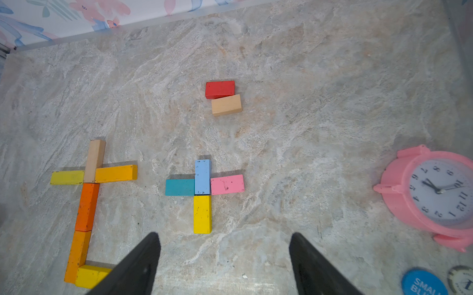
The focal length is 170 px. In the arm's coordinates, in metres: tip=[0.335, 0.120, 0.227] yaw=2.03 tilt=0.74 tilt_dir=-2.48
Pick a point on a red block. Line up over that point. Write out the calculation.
Red block: at (219, 89)
Going straight down, the gripper lands at: (248, 210)
Gap right in the picture ≈ -0.053 m
Gap up in the picture ≈ 0.220 m
Picture right, in the arm's axes = (cos(yaw), sin(yaw)) = (cos(2.03), sin(2.03)) = (-0.443, 0.896)
Picture up, in the arm's axes = (-sin(yaw), cos(yaw)) = (-0.896, -0.443)
Move = gap right * picture right + gap up * picture up = -0.053 * (-0.443, 0.896) + 0.220 * (-0.896, -0.443) = (-0.174, -0.145) m
Target = tip + move = (0.335, 0.120) + (-0.174, -0.145) = (0.161, -0.025) m
Distance to move = sqrt((-0.174)^2 + (-0.145)^2) = 0.226 m
Lined up before moving (within 0.02 m)? 0.226 >= 0.02, so no
